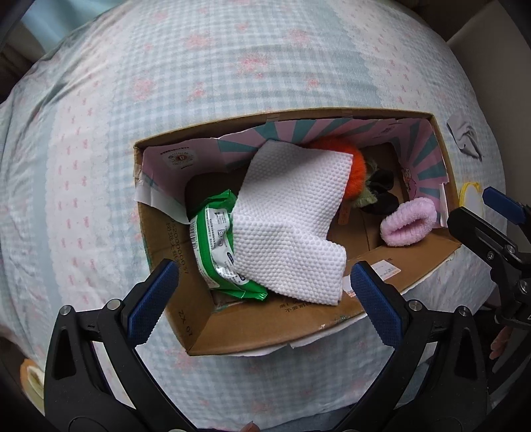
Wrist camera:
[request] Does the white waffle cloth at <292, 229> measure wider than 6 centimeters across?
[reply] Yes
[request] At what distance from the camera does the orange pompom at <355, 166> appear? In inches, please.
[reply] 7.1 inches
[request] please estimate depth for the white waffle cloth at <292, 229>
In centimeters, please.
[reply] 16.3 centimeters
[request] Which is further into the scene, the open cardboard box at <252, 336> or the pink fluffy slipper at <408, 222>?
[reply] The pink fluffy slipper
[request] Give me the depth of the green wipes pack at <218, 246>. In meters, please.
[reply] 0.170 meters
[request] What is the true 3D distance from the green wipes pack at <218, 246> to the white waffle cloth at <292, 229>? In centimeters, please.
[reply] 6.4 centimeters
